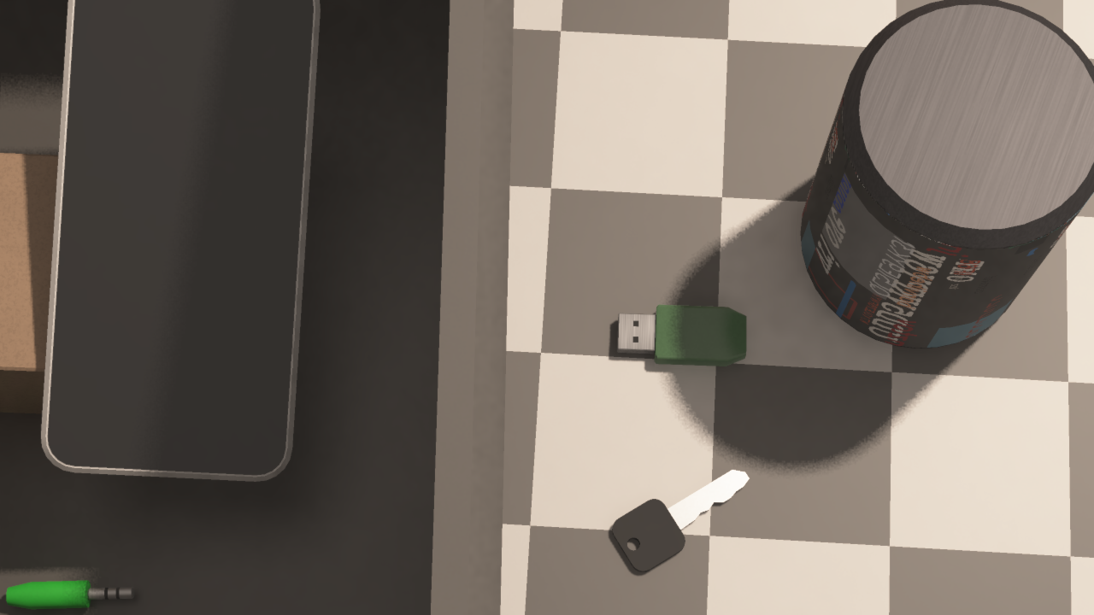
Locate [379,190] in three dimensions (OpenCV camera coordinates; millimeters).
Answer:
(-55, -38, 669)

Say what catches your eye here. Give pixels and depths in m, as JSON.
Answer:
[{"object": "plug", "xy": [61, 594], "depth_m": 0.624}, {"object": "can", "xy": [949, 171], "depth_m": 0.556}]

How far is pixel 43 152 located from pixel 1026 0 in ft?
1.086

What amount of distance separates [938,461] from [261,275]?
8.63 inches

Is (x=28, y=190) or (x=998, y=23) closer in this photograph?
(x=998, y=23)

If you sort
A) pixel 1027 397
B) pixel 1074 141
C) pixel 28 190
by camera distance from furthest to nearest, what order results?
pixel 1027 397 > pixel 28 190 > pixel 1074 141

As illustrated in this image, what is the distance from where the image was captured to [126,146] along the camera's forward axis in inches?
23.17

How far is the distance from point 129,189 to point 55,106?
10.4cm

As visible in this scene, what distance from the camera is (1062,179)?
1.822 feet

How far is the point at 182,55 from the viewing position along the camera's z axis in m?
0.590

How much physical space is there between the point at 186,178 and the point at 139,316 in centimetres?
4.2

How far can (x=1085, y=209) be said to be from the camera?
2.195 ft

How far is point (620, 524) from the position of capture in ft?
2.092

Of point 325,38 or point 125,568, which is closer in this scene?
point 125,568

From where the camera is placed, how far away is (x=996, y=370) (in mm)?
654

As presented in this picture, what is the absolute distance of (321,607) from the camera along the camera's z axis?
63.0cm

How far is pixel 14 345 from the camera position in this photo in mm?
596

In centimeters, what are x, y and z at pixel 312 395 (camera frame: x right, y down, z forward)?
(-7.4, 2.8, 65.0)
